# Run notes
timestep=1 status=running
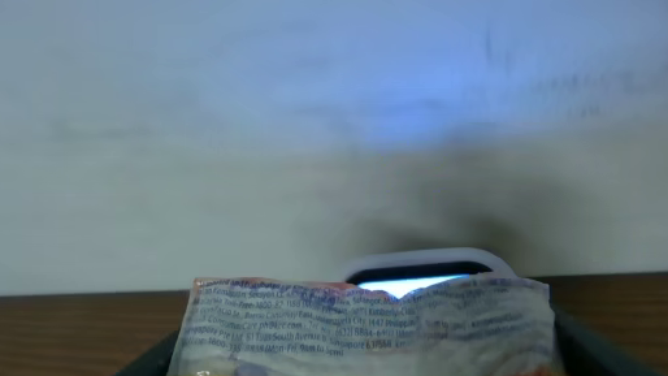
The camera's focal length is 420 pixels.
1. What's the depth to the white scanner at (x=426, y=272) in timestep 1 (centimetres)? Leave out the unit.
18.6
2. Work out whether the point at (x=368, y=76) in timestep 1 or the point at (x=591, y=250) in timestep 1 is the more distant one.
point at (x=591, y=250) in timestep 1
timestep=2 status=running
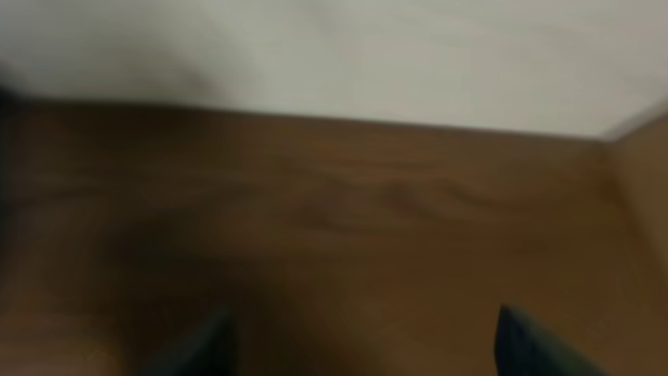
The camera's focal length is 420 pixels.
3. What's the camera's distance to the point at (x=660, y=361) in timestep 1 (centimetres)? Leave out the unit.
21.5
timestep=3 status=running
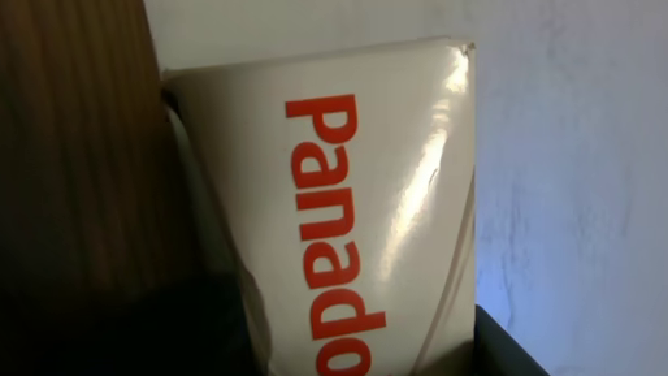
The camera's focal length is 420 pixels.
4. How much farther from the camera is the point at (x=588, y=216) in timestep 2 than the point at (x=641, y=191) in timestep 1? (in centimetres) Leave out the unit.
36.1
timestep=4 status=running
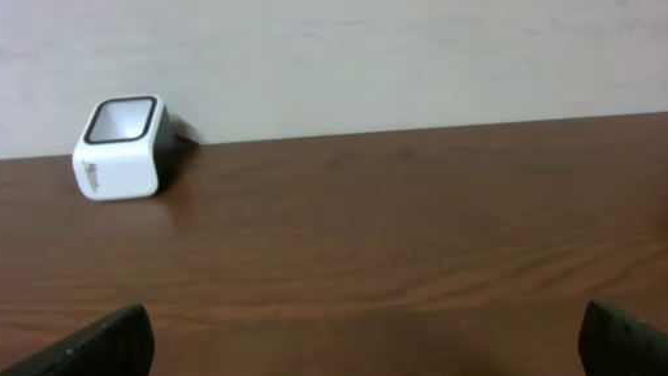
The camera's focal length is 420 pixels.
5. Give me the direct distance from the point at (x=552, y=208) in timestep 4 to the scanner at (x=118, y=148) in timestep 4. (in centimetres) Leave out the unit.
46.5
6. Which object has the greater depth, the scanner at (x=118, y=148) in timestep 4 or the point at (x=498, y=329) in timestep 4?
scanner at (x=118, y=148) in timestep 4
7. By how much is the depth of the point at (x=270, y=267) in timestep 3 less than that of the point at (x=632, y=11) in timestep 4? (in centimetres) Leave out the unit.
46.4
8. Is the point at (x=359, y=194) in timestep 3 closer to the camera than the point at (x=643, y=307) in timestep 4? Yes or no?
Yes.
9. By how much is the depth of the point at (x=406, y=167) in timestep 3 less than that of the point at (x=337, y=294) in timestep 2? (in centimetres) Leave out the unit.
25.7
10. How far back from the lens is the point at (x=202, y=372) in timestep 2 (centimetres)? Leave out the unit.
7.1
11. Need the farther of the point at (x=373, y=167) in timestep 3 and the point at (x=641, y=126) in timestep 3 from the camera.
point at (x=641, y=126) in timestep 3
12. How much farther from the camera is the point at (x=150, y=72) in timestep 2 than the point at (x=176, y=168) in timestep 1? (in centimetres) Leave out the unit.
7.2
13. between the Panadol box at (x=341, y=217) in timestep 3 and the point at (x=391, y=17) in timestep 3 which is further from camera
point at (x=391, y=17) in timestep 3
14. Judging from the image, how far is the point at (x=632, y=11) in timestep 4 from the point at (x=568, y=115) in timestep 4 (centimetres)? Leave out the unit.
15.5
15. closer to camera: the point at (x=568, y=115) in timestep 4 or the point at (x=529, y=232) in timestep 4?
point at (x=529, y=232) in timestep 4
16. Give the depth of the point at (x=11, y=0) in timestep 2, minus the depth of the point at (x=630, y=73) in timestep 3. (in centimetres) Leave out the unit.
8.6
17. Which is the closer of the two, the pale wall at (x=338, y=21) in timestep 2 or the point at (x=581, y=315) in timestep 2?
pale wall at (x=338, y=21) in timestep 2
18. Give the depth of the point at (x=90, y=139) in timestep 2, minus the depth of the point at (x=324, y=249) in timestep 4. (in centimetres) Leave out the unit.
-10.2
